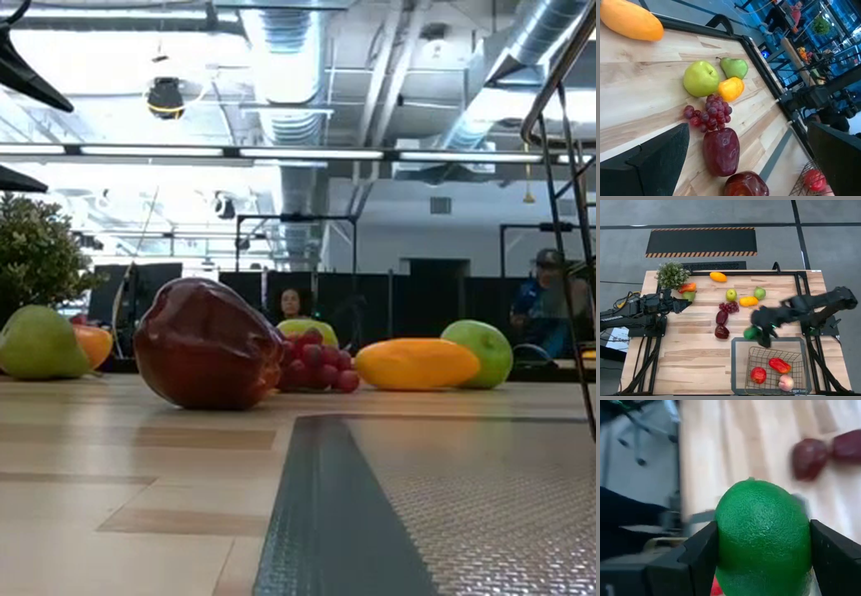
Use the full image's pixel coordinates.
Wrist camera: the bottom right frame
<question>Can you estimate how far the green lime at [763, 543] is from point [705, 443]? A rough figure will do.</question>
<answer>452 millimetres</answer>
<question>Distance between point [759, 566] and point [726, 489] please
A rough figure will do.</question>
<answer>355 millimetres</answer>
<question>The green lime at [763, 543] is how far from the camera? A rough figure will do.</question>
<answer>84 millimetres</answer>
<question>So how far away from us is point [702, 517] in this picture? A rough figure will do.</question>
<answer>437 millimetres</answer>
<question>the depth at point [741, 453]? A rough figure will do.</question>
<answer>445 millimetres</answer>
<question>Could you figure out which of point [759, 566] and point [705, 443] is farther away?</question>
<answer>point [705, 443]</answer>
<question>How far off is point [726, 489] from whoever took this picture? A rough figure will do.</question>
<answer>434 millimetres</answer>
